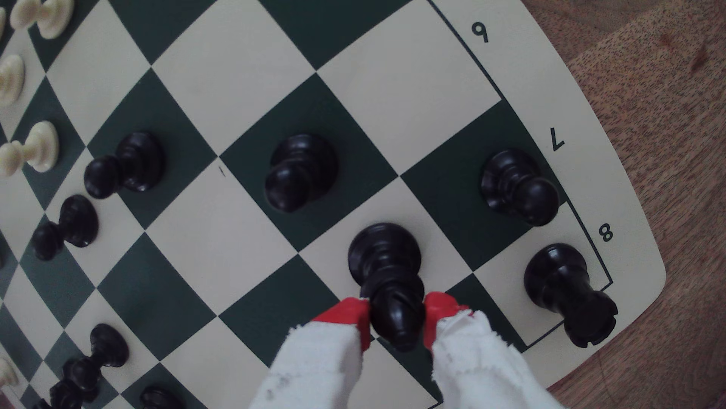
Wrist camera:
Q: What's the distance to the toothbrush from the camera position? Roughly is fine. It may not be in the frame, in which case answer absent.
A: absent
Q: Locate a black rook and estimate the distance from the camera (cm). It may not be in the frame, in which case answer absent.
A: [566, 291], 12 cm
